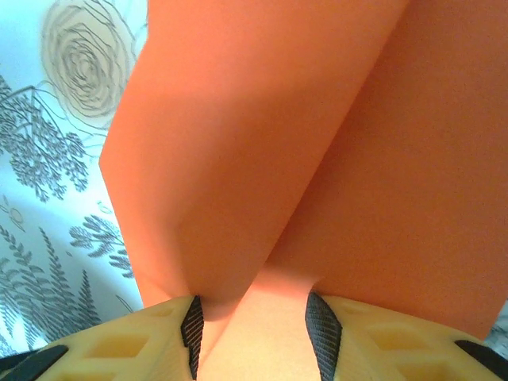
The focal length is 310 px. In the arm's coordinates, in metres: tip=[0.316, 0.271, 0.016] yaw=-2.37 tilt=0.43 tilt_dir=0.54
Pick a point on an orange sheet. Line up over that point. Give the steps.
Orange sheet: at (316, 144)
Going straight down, the gripper lands at: (266, 298)
Gap right in the picture: about 0.013 m
Gap up in the picture: about 0.050 m
Picture right, in the arm's axes = (cos(yaw), sin(yaw)) = (cos(-2.37), sin(-2.37)) = (-0.717, -0.697)
Picture up, in the arm's axes = (-sin(yaw), cos(yaw)) = (0.697, -0.717)
Move = gap right * picture right + gap up * picture up = 0.013 * (-0.717, -0.697) + 0.050 * (0.697, -0.717) = (0.026, -0.045) m
Goal = tip + move = (0.316, 0.271) + (0.026, -0.045) = (0.342, 0.226) m
Distance to move = sqrt(0.026^2 + (-0.045)^2) = 0.052 m
Lined up before the move (within 0.02 m)? 0.052 >= 0.02, so no
